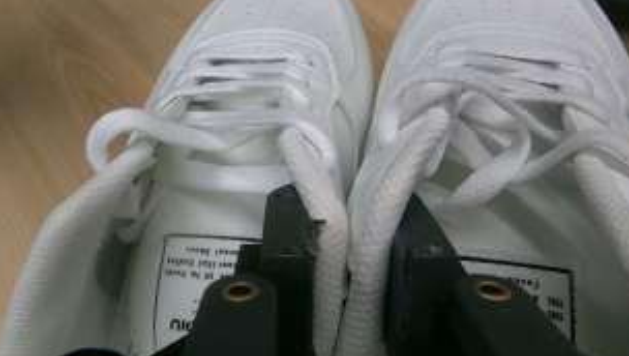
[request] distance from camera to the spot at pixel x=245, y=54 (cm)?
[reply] 16.6
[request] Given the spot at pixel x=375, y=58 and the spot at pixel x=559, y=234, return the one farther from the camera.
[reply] spot at pixel x=375, y=58
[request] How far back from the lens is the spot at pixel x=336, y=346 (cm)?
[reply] 9.1
